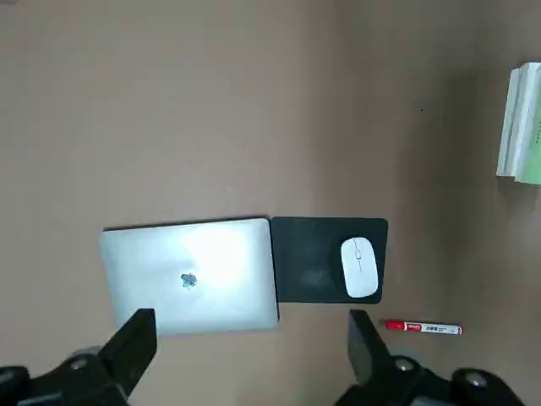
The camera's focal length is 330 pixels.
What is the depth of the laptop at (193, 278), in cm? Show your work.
Physical size ≈ 30.7 cm
Endpoints: (109, 285), (273, 272)
Apparent size = √((273 - 109)² + (285 - 272)²) = 165 px
Distance from the camera = focal length · physical size / apparent size = 330 · 30.7 / 165 = 61.4 cm
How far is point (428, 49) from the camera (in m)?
0.53
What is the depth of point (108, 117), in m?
0.55
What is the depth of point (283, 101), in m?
0.54
